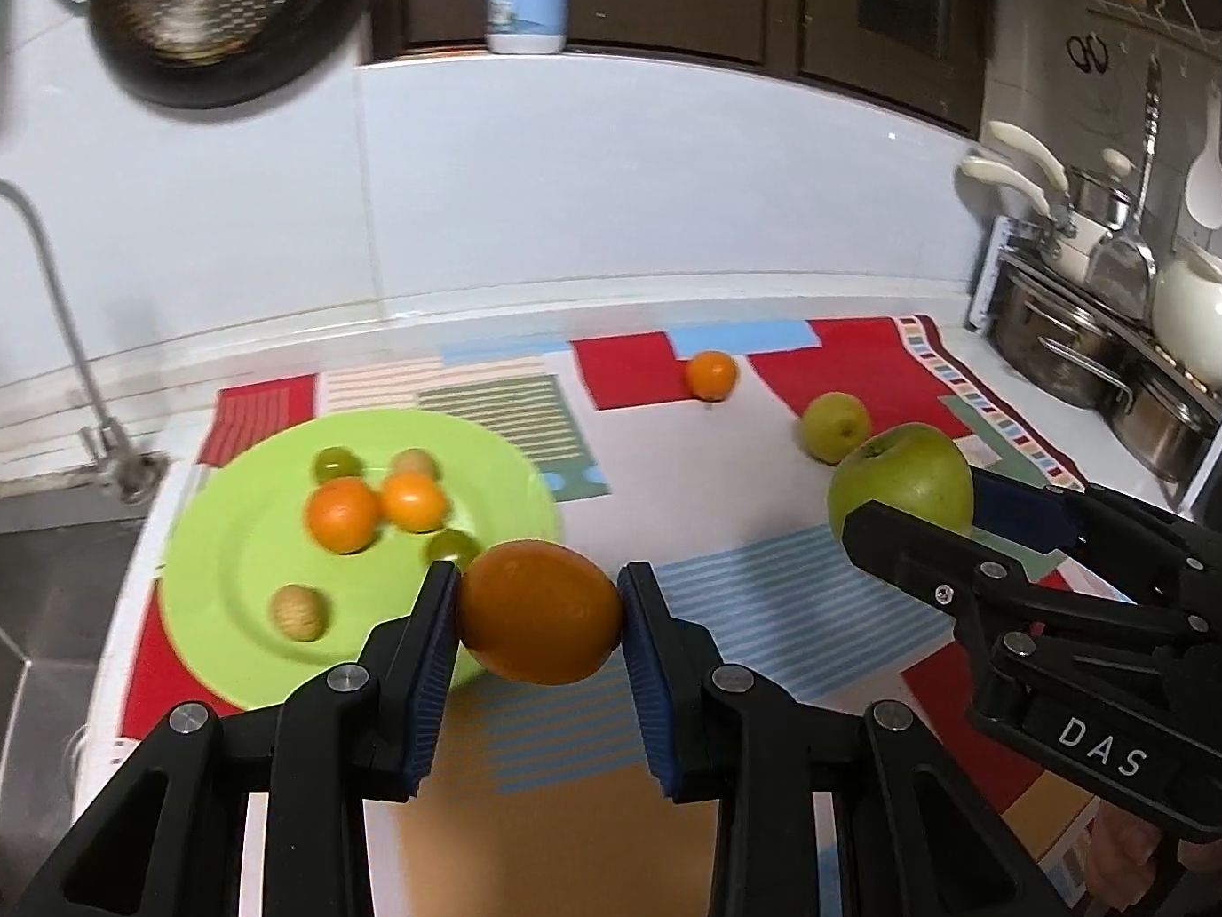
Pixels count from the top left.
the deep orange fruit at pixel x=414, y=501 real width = 3.6 centimeters
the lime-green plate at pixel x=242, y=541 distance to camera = 28.1 centimeters
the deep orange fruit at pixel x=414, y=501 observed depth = 28.0 centimeters
